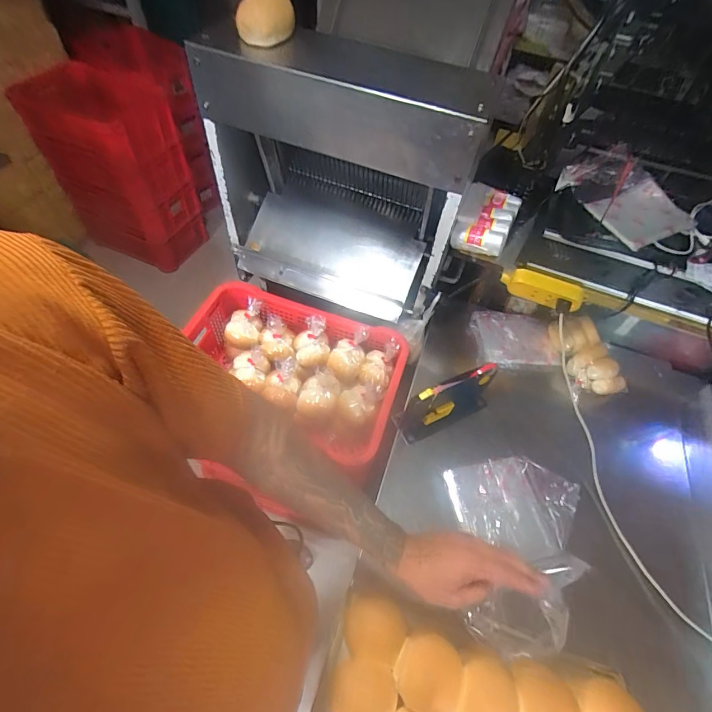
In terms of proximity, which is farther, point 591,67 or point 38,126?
point 38,126

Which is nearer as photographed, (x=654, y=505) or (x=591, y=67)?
(x=591, y=67)

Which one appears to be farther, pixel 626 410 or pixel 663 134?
pixel 626 410

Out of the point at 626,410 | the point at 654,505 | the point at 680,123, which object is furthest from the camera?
the point at 626,410

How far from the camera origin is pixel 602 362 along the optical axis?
894 millimetres

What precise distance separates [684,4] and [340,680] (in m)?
1.100

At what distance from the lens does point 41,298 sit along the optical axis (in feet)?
0.726

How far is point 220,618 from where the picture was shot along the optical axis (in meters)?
0.338

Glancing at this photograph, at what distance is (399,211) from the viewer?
39.78 inches

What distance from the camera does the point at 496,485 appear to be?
30.58 inches

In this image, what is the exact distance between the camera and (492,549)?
1.527 ft

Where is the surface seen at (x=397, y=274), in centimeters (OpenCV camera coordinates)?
(10.6, -21.0, 102.0)

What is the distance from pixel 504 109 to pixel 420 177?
4.685ft

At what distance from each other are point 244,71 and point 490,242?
568 millimetres

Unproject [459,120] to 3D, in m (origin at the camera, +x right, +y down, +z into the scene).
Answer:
(0.164, -0.375, 0.631)

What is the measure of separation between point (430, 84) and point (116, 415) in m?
0.800

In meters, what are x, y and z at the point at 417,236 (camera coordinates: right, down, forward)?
(0.158, -0.304, 1.009)

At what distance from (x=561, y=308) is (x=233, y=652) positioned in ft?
2.755

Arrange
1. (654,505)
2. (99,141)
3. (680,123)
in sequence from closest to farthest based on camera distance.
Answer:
(680,123) → (654,505) → (99,141)

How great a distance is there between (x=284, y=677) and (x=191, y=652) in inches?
5.10

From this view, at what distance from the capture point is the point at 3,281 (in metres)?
0.211

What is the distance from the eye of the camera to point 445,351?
1.078 meters

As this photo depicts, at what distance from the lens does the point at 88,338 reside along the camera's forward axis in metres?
0.240
